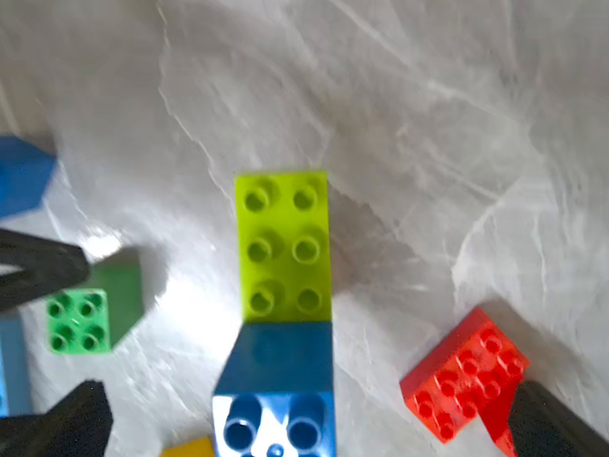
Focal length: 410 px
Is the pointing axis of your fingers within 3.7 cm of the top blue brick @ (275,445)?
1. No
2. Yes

2

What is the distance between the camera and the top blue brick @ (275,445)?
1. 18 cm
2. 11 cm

2

